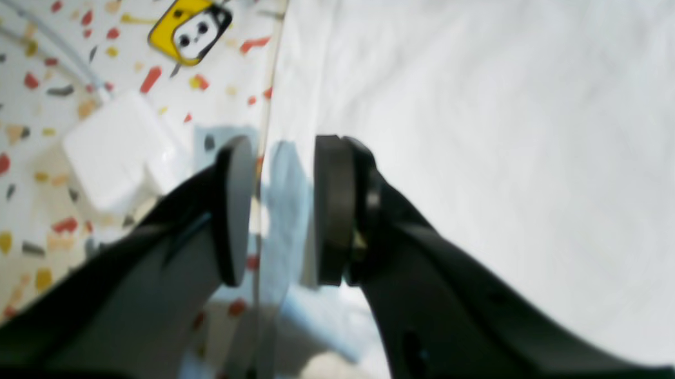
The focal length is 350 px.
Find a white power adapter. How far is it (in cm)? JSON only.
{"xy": [121, 150], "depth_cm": 18.8}
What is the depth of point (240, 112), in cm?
21.8
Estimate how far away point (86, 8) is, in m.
0.248
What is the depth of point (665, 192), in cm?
18.1
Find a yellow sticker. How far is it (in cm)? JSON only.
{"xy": [190, 27], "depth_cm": 23.4}
